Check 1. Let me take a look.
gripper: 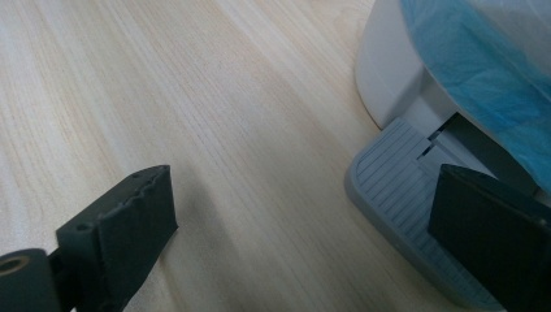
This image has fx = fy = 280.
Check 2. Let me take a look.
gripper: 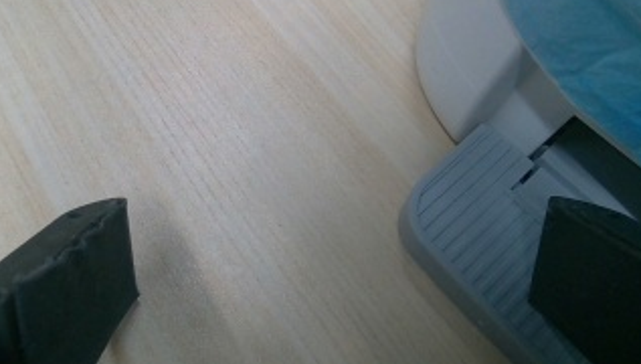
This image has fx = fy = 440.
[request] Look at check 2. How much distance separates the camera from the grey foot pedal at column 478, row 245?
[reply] 105 millimeters
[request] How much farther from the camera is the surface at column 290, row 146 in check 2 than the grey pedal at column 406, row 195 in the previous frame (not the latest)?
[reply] 21 millimeters
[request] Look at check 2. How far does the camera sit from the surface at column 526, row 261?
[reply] 105 millimeters
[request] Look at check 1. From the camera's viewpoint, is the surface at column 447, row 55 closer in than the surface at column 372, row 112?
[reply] yes
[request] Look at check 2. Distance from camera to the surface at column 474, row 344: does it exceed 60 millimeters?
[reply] yes
